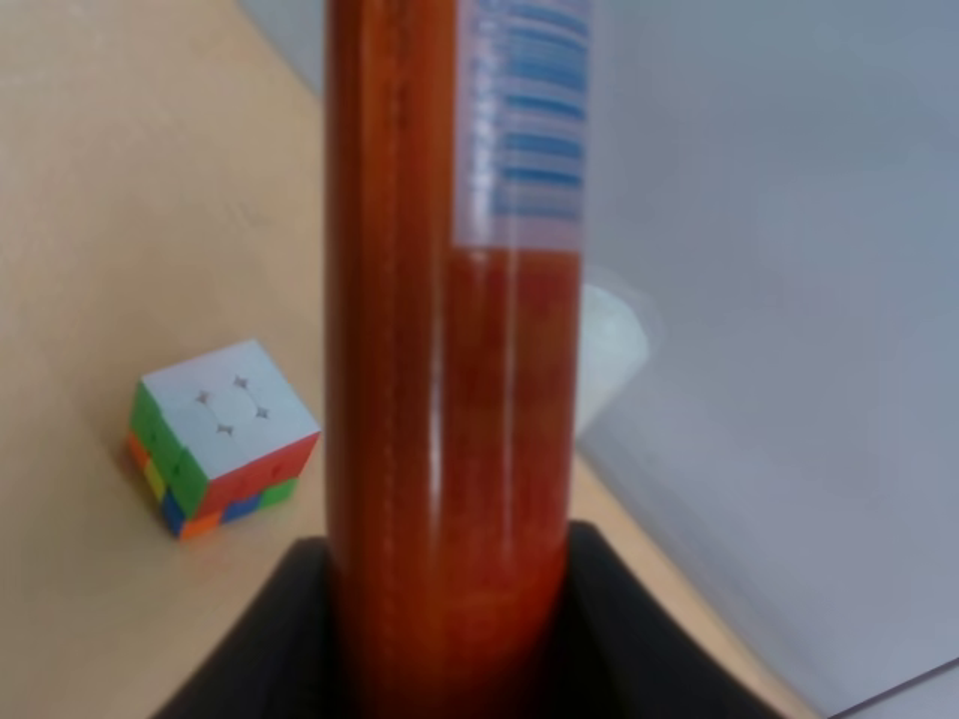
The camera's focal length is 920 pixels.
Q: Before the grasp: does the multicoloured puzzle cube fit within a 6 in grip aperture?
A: Yes.
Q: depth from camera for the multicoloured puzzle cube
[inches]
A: 14.9
